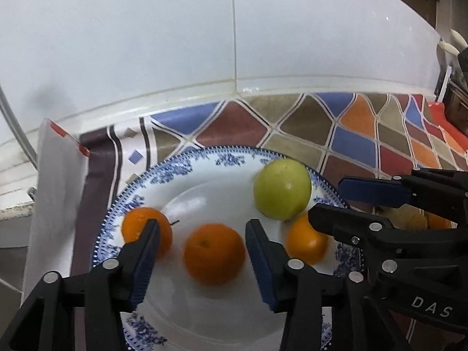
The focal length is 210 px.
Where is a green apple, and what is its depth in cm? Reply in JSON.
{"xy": [283, 183], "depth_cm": 14.7}
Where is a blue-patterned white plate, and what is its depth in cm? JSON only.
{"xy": [188, 333], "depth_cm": 10.6}
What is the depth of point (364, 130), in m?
0.252
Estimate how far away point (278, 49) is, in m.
0.220
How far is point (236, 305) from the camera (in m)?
0.121
